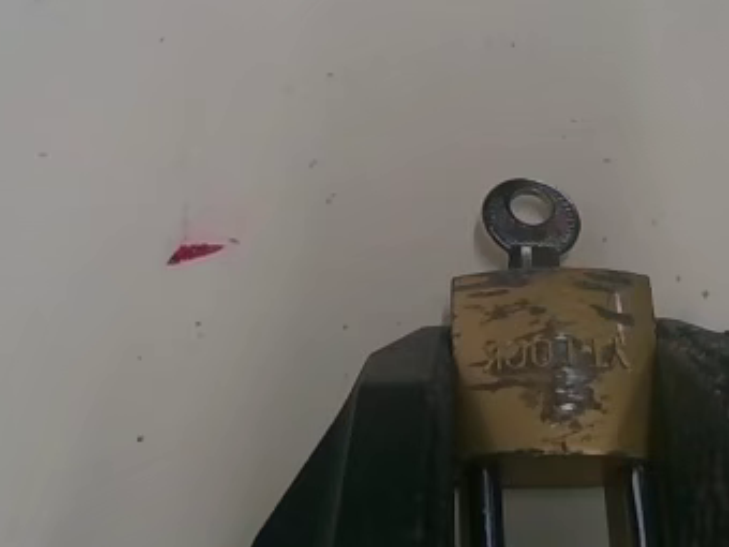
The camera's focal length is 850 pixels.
- What depth would a depth sensor at the camera report for the key seen at x=526, y=215 in centimeters?
- 11.1 cm
- Give me the depth of the brass padlock seen at x=552, y=361. Measure in centimeters.
- 8.8 cm
- Say the depth of the spot at pixel x=657, y=86. Measure in centimeters.
- 12.1 cm
- Is the spot at pixel x=395, y=438 nearer the camera than the spot at pixel x=402, y=191, or is it the reverse?
- the spot at pixel x=395, y=438
- Estimate how far from the lens the spot at pixel x=618, y=533 is. Measure in centimeters.
- 8.8 cm
